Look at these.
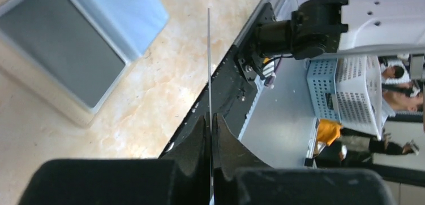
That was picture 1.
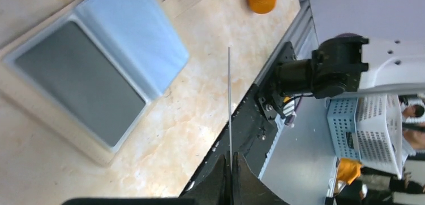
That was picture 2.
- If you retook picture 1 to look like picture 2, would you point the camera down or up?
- Up.
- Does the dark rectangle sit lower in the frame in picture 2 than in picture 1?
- Yes.
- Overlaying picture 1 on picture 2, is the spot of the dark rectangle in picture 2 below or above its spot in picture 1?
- Below.
